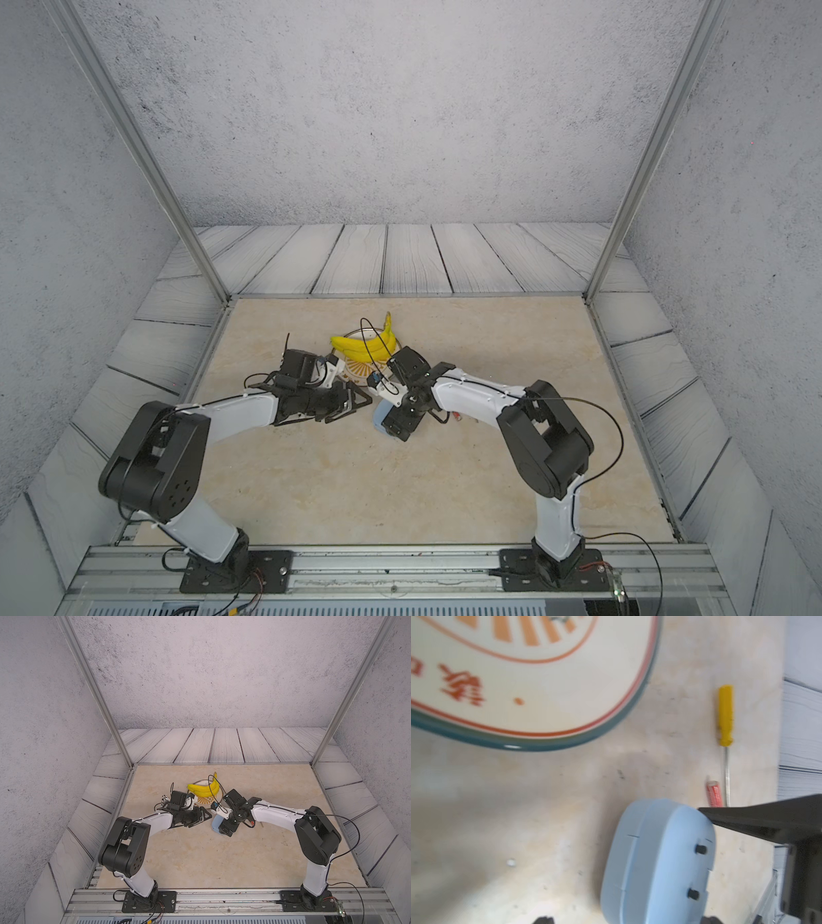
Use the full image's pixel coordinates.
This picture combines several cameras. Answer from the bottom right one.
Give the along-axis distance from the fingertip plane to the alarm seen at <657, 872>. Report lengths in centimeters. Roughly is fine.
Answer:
3cm
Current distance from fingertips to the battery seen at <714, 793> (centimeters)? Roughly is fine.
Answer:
21cm
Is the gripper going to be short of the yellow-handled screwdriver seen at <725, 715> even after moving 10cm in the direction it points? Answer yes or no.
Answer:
yes
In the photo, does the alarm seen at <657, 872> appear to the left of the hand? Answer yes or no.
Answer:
no
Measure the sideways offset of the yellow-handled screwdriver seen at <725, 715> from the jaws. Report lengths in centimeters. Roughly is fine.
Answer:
13cm right
